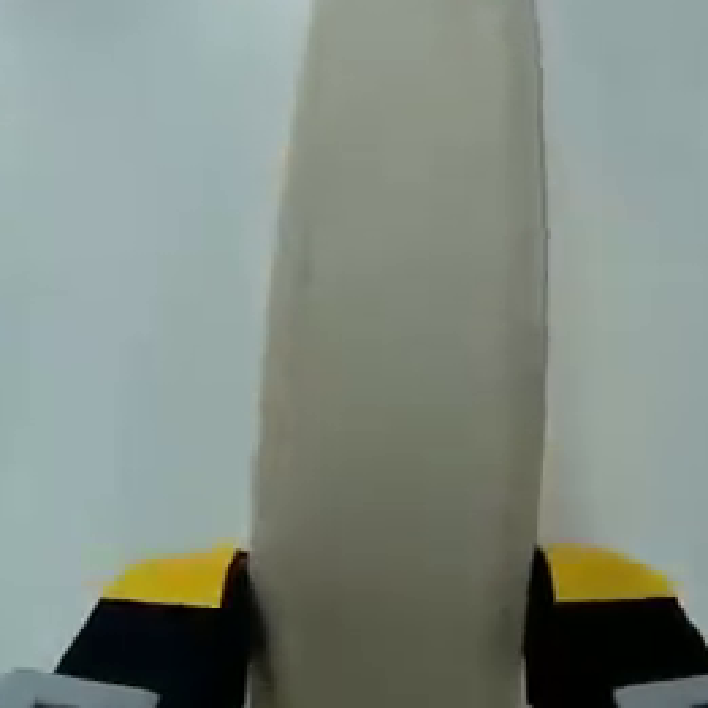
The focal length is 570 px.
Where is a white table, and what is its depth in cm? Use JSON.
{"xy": [50, 253], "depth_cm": 24.3}
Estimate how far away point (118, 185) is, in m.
0.259
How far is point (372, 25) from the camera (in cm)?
12.4
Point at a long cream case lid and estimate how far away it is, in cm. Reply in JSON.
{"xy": [400, 340], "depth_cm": 10.4}
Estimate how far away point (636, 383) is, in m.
0.206
